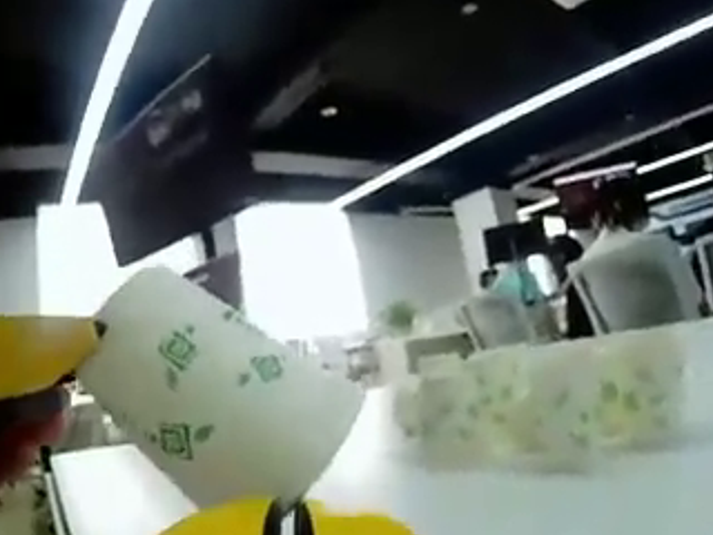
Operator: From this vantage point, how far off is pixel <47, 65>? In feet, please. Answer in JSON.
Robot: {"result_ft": 8}
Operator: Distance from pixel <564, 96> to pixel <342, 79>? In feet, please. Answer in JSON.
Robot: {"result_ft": 8}
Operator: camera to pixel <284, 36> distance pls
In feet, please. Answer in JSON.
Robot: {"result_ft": 10}
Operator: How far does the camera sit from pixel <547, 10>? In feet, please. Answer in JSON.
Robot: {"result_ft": 10}
